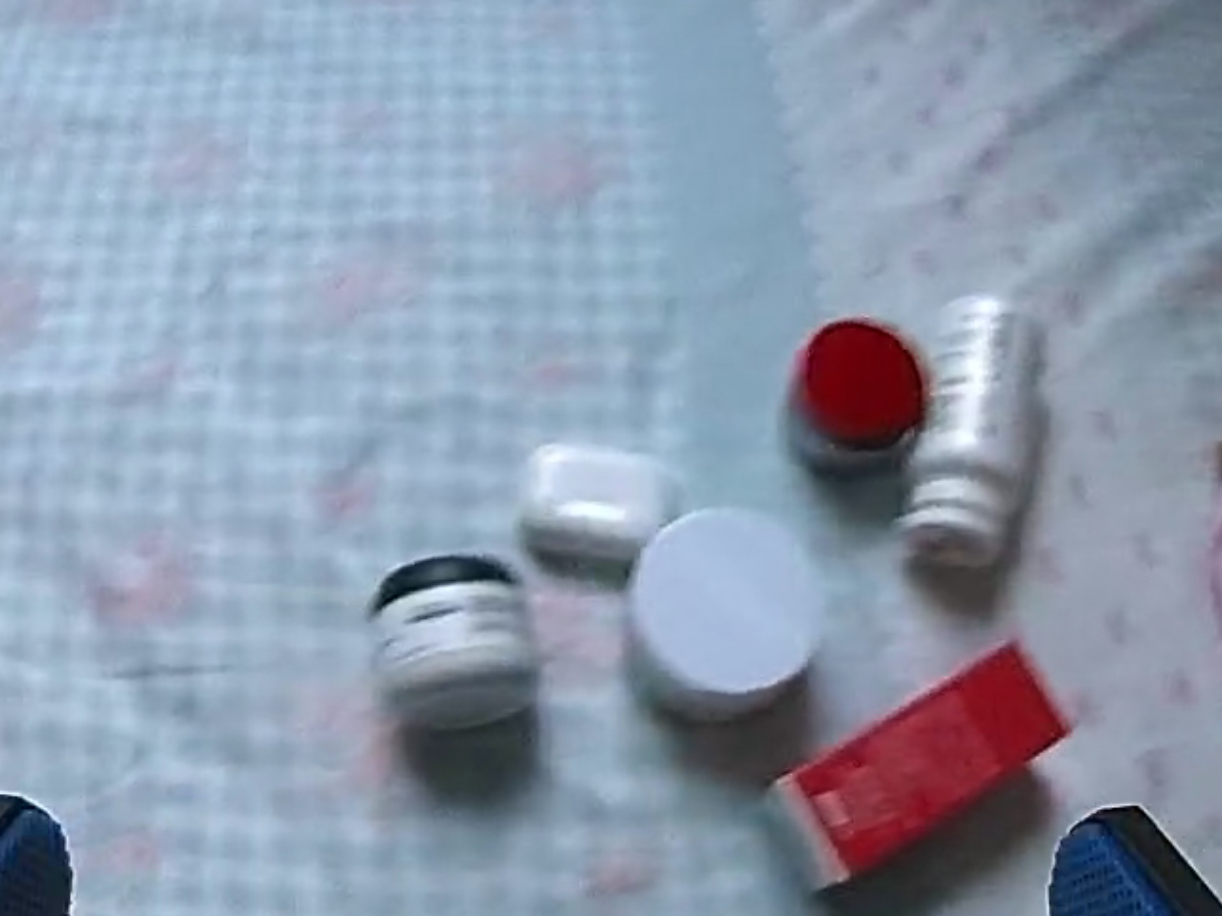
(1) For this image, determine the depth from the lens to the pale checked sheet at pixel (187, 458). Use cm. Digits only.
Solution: 45.7
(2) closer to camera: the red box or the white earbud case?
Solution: red box
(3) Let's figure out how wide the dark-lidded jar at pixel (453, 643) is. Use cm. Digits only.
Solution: 5.3
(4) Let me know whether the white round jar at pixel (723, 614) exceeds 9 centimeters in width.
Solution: No
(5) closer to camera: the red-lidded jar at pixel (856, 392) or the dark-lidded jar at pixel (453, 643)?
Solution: dark-lidded jar
